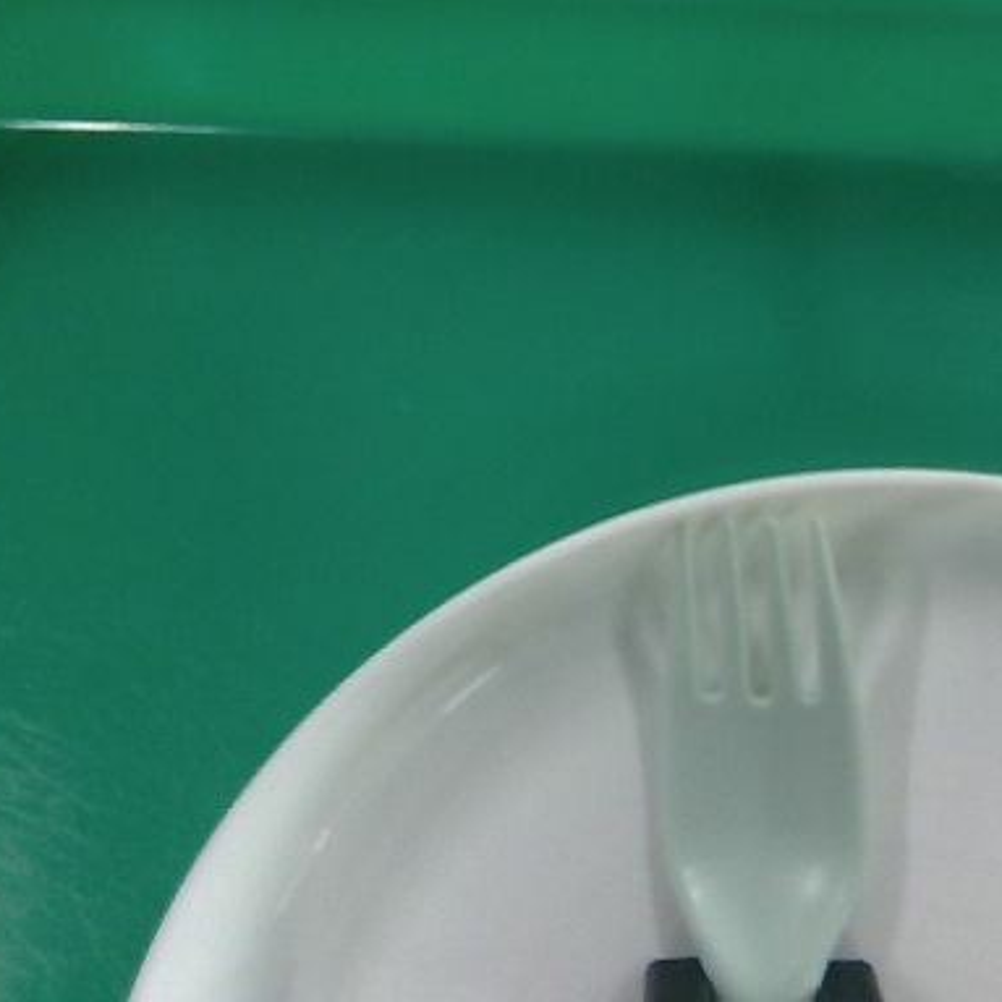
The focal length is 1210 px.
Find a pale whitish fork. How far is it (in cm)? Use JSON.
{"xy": [760, 780], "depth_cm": 14.9}
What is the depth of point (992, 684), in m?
0.153
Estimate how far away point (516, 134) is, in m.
0.161
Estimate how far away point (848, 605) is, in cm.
15.0
